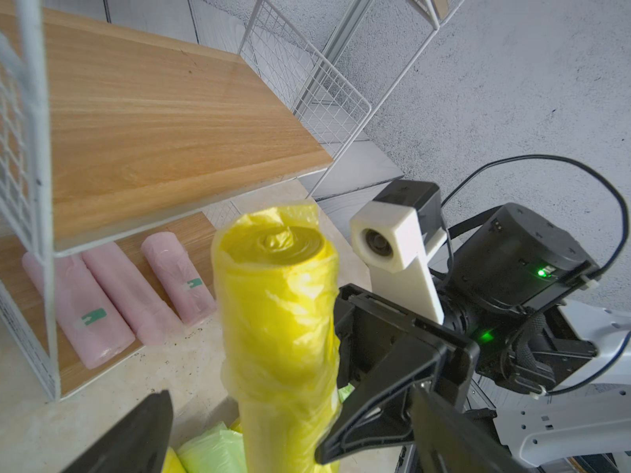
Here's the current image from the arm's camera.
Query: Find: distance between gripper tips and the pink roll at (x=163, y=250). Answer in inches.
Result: That's about 12.6in.
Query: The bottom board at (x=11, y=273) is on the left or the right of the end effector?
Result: Looks like left.
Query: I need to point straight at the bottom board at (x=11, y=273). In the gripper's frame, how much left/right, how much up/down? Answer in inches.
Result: Move the gripper 11.9in left and 2.5in down.
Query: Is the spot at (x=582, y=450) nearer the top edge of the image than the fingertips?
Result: No.
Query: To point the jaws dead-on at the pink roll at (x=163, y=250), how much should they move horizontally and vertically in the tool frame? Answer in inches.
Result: Go 6.5in left and 3.0in down.
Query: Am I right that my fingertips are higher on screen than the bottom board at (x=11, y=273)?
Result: No.
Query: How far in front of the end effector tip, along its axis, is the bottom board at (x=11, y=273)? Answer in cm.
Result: Close to 18.8cm.
